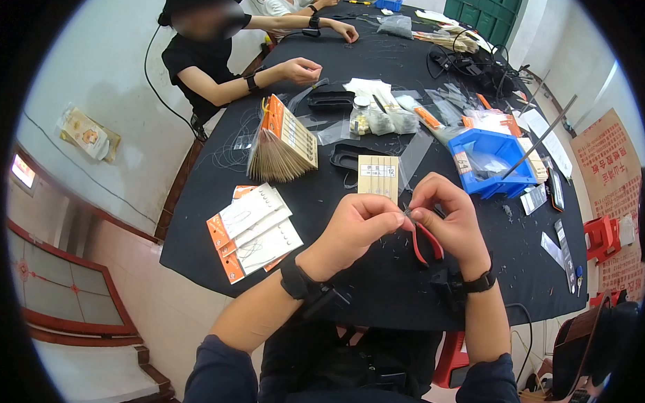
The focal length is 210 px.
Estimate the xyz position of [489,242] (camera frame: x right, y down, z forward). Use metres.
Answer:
(0.320, 0.073, 0.312)

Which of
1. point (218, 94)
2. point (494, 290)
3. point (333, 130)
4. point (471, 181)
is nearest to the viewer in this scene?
point (494, 290)

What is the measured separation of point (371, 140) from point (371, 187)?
121 millimetres

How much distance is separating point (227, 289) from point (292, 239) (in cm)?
14.3

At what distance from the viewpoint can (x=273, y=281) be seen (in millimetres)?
255

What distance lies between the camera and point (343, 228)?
233mm

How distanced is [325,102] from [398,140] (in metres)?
0.191

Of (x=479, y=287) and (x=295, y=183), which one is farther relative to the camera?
(x=295, y=183)

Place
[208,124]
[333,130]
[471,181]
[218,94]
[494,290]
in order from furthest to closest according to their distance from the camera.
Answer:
[208,124] > [218,94] > [333,130] > [471,181] > [494,290]

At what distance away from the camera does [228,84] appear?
479 millimetres

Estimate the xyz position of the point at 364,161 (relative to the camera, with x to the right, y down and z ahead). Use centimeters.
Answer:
(7.2, -6.9, 35.8)

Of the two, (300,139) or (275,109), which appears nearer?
(275,109)

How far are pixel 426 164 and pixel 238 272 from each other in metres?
0.406

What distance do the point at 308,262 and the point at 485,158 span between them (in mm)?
402

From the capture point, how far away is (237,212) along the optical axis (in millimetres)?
359

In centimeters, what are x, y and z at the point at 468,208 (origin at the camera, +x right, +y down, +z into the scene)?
(17.2, 0.6, 21.1)

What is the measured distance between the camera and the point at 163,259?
1.123 ft

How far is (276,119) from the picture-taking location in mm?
296

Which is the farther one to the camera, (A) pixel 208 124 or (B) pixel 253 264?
(A) pixel 208 124

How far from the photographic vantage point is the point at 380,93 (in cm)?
47.1

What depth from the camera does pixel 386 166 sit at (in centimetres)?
35.2

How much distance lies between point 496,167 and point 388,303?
33.5 centimetres

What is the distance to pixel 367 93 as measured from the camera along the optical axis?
47.0cm
